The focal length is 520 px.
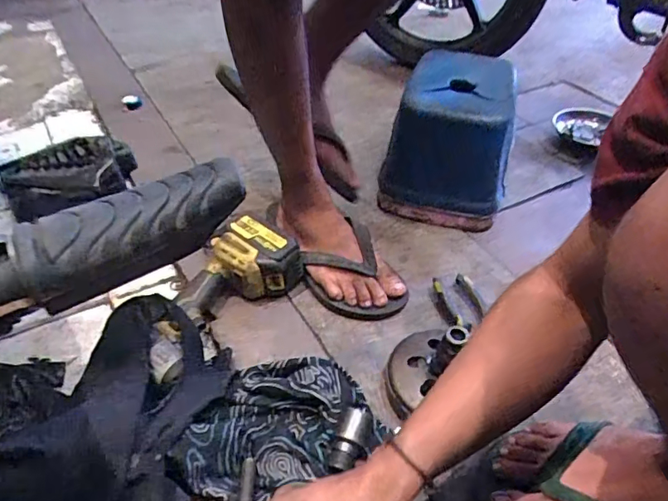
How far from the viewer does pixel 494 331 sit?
408 millimetres

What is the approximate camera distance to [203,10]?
60.63 inches

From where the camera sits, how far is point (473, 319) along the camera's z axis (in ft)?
2.191

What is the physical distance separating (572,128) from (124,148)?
2.781ft

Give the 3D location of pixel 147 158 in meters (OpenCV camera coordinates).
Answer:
(-0.349, -0.172, 0.971)

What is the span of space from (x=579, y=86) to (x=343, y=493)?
1173 millimetres

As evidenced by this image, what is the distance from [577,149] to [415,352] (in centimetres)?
63.2

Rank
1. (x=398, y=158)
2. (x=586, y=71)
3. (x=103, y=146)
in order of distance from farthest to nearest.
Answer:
(x=586, y=71), (x=103, y=146), (x=398, y=158)

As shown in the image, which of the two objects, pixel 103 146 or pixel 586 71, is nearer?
pixel 103 146

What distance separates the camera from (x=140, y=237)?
18.4cm

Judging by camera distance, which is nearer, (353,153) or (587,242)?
(587,242)

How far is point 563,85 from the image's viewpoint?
1217 millimetres

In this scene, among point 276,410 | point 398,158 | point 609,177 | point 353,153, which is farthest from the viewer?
point 353,153

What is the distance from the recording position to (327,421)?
0.542 meters

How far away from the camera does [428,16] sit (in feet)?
5.108

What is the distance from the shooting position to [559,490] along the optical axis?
47.5 cm

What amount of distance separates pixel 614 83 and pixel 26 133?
1.303m

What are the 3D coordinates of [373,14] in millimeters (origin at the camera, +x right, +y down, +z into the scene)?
(49, -296, 654)

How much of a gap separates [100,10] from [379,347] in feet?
4.766

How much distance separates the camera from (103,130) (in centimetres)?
106.0

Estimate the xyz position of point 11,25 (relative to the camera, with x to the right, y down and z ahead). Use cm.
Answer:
(-93.0, -64.8, 149.9)

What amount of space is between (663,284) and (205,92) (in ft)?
3.580

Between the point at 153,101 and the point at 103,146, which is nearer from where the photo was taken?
the point at 103,146
